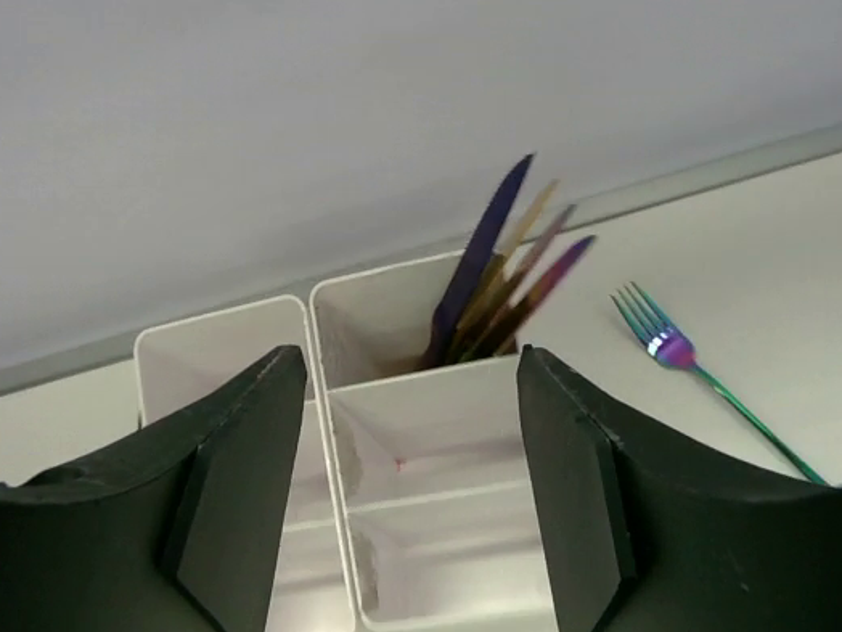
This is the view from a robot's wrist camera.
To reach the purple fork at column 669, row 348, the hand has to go right.
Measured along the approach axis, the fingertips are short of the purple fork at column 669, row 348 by 13 cm.
